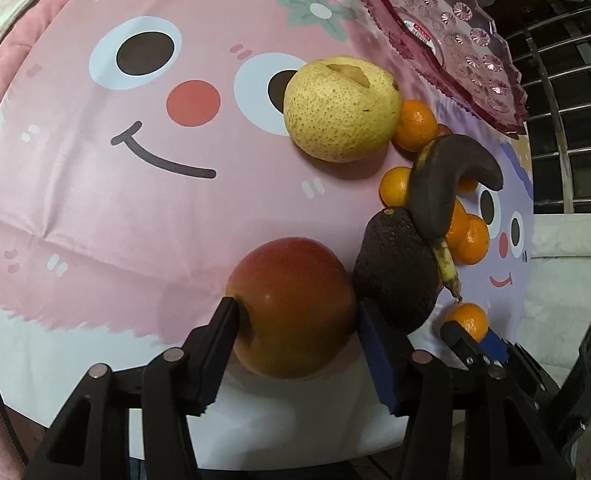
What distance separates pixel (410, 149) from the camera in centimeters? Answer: 18.2
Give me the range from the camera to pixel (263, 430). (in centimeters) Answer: 15.8
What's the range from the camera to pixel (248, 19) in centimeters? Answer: 14.9
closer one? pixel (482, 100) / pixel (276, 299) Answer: pixel (276, 299)
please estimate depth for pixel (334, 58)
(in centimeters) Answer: 13.0
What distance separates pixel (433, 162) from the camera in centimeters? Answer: 14.2
